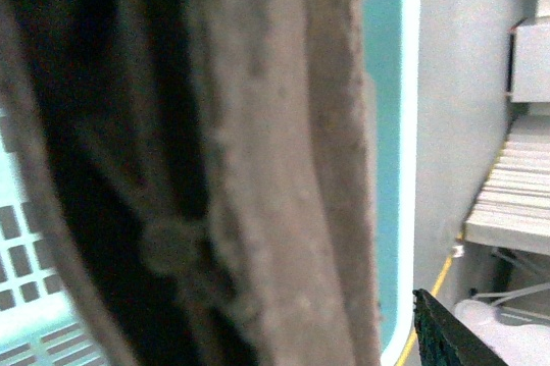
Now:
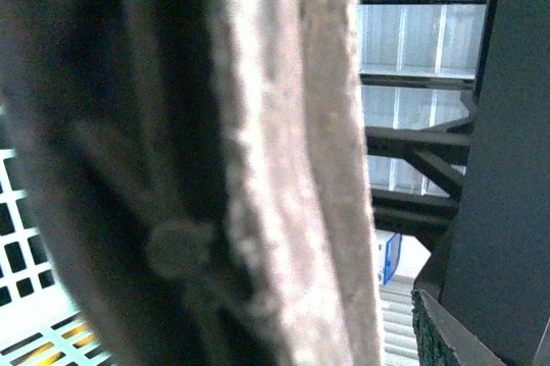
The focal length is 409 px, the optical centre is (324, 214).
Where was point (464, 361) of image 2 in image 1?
on the gripper
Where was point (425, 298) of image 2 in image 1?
on the gripper
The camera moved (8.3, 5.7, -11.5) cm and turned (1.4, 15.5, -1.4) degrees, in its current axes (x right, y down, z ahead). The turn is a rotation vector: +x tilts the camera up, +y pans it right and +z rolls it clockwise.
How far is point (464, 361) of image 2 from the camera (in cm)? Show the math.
In image 1: it moves with the camera, so can't triangulate
Estimated depth ≈ 7.3 cm
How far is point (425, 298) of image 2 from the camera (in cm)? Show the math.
In image 1: it moves with the camera, so can't triangulate
Estimated depth ≈ 9.4 cm
